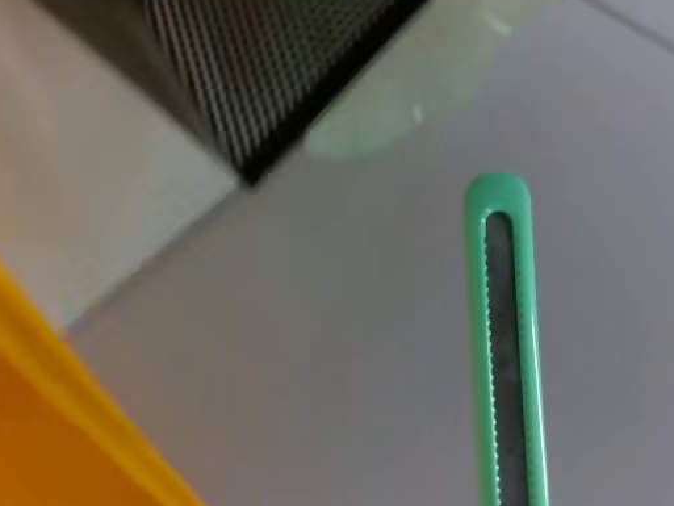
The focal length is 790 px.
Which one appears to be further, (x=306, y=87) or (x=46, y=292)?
(x=46, y=292)

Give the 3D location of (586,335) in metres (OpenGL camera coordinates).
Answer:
(0.114, -0.038, -0.369)

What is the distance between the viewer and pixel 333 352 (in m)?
0.373

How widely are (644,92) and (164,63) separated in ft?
1.116

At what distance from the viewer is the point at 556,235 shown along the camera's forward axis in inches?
15.49

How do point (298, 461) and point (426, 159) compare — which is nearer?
point (298, 461)

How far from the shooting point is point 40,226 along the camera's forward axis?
310 mm

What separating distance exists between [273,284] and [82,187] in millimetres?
112

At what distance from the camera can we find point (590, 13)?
0.458 meters

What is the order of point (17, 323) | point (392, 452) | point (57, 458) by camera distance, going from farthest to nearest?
point (392, 452)
point (57, 458)
point (17, 323)

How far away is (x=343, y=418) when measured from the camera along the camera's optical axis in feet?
1.177

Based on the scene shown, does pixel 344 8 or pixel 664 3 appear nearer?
pixel 344 8

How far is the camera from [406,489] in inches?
13.52

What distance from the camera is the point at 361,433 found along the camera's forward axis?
35.5 cm

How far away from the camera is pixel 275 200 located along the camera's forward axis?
41.3 centimetres

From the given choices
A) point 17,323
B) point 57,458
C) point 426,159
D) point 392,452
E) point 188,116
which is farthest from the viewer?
point 426,159

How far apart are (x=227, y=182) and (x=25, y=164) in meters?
0.121

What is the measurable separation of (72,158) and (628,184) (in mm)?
267

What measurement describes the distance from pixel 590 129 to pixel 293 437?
0.725 feet

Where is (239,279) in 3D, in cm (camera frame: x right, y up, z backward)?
(-4.8, -1.3, -39.3)

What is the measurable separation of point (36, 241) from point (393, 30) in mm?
178

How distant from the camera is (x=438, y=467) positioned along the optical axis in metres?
0.347

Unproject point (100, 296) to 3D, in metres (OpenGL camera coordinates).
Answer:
(-0.109, -0.020, -0.367)
